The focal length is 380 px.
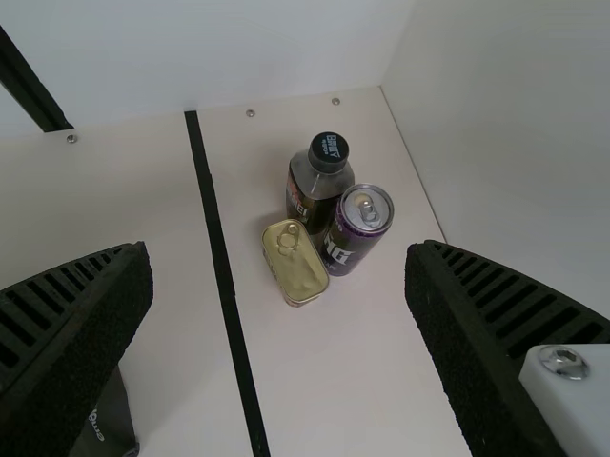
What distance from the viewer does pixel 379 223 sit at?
0.367 metres

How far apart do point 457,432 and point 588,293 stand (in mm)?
222

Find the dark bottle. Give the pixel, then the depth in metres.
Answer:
[313, 195], 0.405 metres

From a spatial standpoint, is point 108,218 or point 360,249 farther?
point 108,218

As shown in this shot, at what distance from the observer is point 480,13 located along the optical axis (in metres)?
0.394

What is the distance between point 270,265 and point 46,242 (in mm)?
284

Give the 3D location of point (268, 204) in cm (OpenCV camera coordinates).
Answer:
(-5.2, -3.3, 52.3)

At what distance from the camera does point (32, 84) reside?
452 millimetres

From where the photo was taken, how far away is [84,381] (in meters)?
0.073

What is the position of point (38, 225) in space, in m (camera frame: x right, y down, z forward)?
(-0.341, -0.003, 0.473)

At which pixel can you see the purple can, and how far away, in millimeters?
(355, 233), 367 millimeters

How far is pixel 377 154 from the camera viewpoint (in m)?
0.578

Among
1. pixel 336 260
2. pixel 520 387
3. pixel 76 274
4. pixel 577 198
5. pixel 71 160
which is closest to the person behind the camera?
pixel 520 387

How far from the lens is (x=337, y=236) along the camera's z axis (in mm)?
393

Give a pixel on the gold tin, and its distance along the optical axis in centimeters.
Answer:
(296, 264), 44.7 centimeters

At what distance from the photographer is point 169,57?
470mm

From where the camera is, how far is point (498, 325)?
7.6cm

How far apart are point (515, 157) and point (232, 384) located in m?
0.400

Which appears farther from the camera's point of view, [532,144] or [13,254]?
[13,254]

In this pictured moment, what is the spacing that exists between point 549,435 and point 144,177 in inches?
21.16
